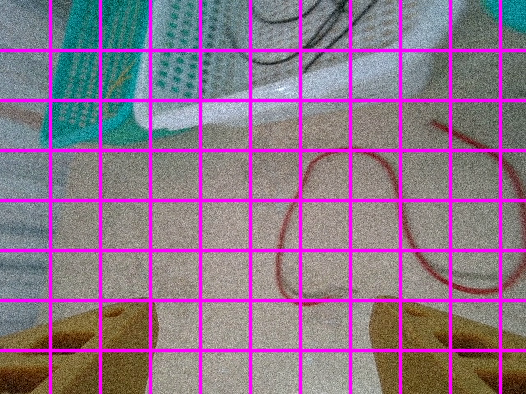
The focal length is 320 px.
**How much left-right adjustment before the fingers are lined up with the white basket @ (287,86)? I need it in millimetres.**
Something like 13 mm right.

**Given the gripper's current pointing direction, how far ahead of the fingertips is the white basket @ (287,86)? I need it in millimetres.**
About 123 mm, forward only.

